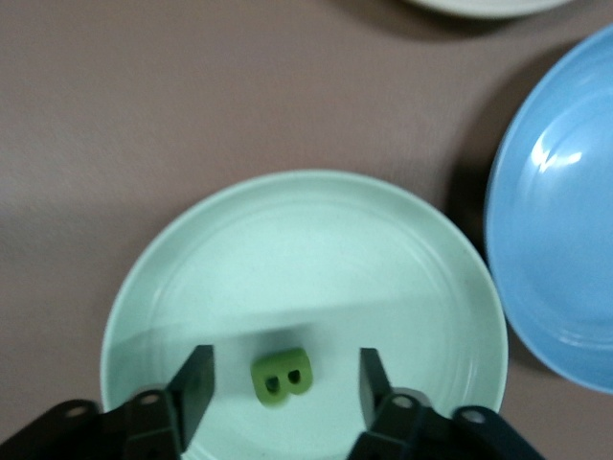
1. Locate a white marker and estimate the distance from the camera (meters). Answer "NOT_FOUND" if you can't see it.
NOT_FOUND
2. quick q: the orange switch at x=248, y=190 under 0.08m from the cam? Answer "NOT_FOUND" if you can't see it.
NOT_FOUND
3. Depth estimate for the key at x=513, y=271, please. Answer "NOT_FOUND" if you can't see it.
NOT_FOUND
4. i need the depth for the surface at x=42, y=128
0.173m.
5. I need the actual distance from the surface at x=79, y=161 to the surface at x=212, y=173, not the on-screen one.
0.063m.
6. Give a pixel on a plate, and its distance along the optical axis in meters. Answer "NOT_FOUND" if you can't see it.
x=306, y=249, 0.184m
